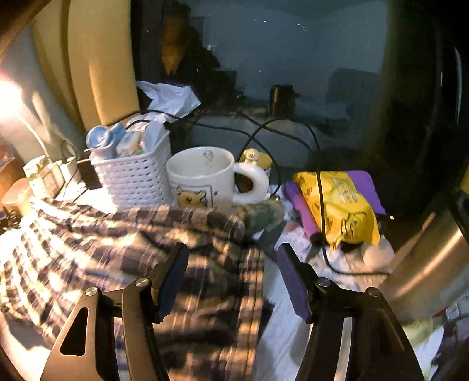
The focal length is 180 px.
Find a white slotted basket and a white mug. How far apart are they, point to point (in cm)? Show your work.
White slotted basket: pixel (135, 180), depth ≈ 20.7 cm
White mug: pixel (202, 164), depth ≈ 28.6 cm
Offset across the image ≈ 8.2 cm
Depth offset = 28.6 − 20.7 = 7.9 cm
Distance = √(offset across the image² + depth offset²) = √(8.2² + 7.9²) = 11.4 cm
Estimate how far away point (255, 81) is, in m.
0.276
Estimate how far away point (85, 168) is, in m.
0.251
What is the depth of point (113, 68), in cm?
16.3
